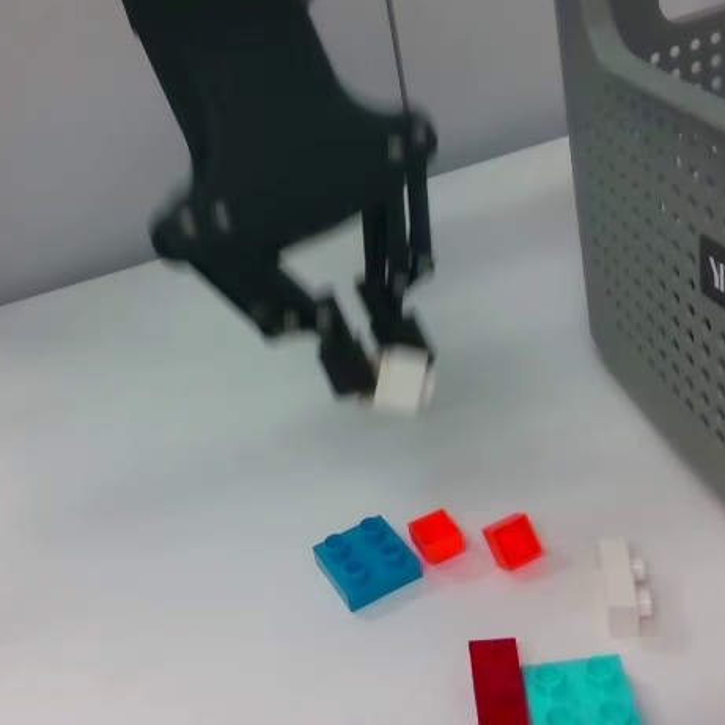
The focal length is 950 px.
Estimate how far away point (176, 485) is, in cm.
45.2
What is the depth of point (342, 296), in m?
0.561
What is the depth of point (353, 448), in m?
0.442
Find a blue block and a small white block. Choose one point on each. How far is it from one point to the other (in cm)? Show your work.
Blue block: pixel (367, 560), depth: about 36.6 cm
Small white block: pixel (409, 367), depth: about 35.3 cm
Gap in the image plane: about 7.6 cm
Depth gap = 36.6 - 35.3 = 1.3 cm
Straight-line distance = sqrt(gap in the image plane^2 + depth gap^2) = sqrt(7.6^2 + 1.3^2) = 7.7 cm
